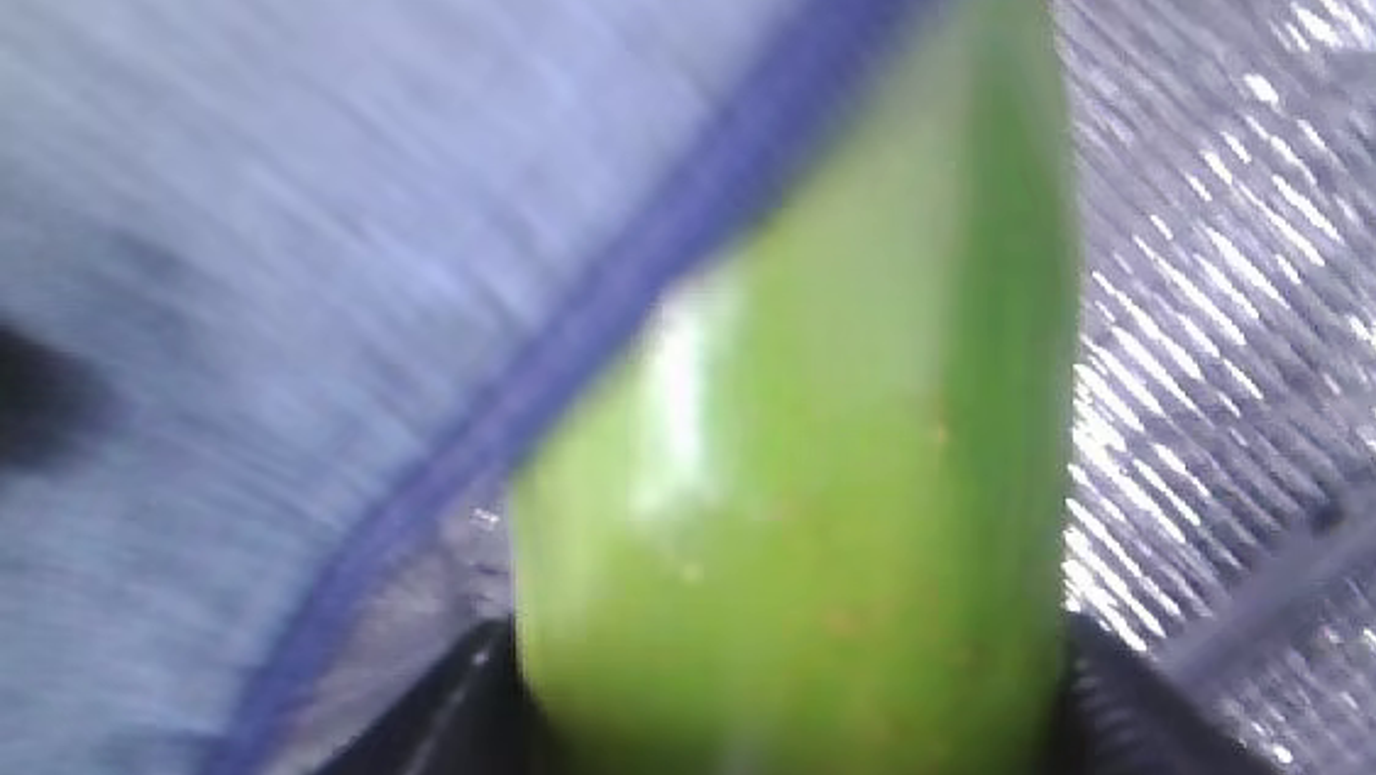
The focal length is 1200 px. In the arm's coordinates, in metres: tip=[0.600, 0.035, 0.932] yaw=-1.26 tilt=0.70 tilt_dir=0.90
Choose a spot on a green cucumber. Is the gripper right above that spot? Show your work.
Green cucumber: pixel (807, 583)
Going straight down, the gripper lands at: (776, 688)
Gap right in the image: about 0.013 m
Gap up in the image: about 0.009 m
Image right, in the arm's axes = (cos(yaw), sin(yaw)) = (cos(-1.26), sin(-1.26)) = (0.306, -0.952)
Image up, in the arm's axes = (-sin(yaw), cos(yaw)) = (0.952, 0.306)
Move = gap right * image right + gap up * image up = 0.013 * (0.306, -0.952) + 0.009 * (0.952, 0.306) = (0.013, -0.010) m
Goal = tip + move = (0.600, 0.035) + (0.013, -0.010) = (0.613, 0.025) m
Distance to move = sqrt(0.013^2 + (-0.010)^2) = 0.016 m
Lined up (within 0.02 m)? 0.016 < 0.02, so yes
